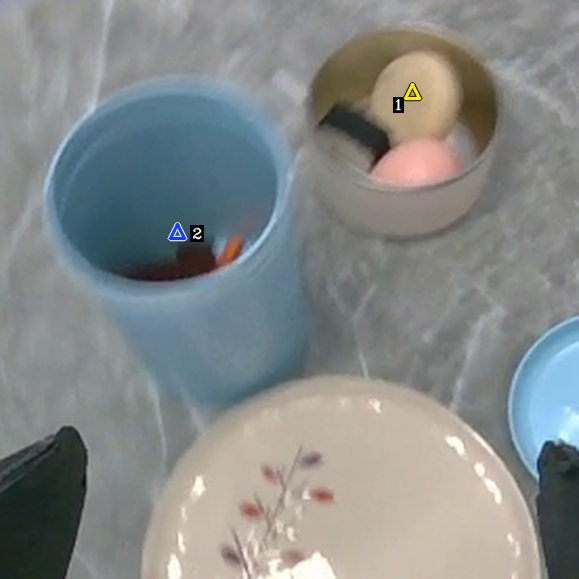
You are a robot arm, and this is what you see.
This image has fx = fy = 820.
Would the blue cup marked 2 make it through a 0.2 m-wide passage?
Yes.
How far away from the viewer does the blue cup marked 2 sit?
0.470 m.
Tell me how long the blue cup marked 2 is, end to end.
0.179 m.
